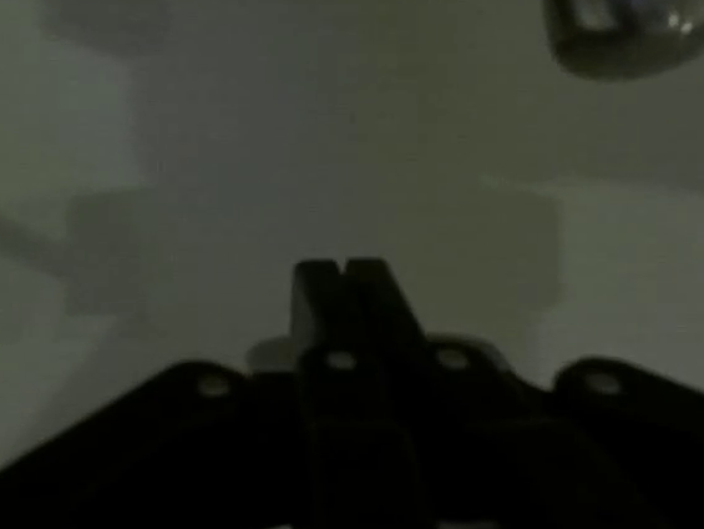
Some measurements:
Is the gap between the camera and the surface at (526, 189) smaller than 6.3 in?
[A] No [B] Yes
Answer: A
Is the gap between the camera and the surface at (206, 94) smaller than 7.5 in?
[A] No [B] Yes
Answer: A
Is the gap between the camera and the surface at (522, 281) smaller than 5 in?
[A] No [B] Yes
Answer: A
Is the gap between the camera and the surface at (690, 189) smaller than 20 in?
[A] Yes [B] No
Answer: A
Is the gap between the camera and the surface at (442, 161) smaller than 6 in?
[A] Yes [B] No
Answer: B
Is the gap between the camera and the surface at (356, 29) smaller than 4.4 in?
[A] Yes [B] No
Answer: B
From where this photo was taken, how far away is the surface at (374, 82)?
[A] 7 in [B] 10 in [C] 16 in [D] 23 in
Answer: B
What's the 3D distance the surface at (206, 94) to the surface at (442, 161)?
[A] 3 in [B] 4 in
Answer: A
